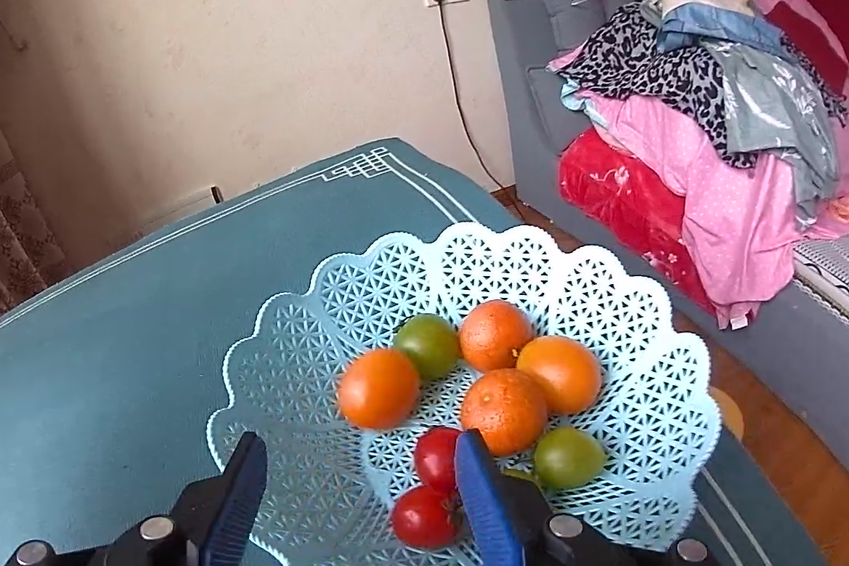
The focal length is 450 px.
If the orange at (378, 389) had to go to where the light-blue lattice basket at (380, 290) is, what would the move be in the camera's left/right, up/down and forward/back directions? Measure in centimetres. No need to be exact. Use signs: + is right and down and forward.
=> [+0, -5, +5]
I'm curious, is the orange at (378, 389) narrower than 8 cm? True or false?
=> True
